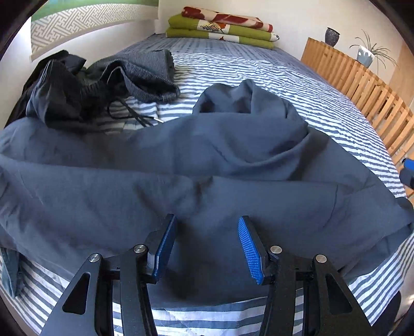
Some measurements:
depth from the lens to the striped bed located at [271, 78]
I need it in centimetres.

approx. 39 cm

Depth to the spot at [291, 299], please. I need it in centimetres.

approx. 4 cm

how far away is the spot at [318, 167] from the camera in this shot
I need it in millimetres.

approx. 142 mm

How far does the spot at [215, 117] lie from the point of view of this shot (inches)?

approx. 6 in

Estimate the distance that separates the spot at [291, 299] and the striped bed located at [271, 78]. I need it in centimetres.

approx. 52 cm

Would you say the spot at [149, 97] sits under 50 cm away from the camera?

yep

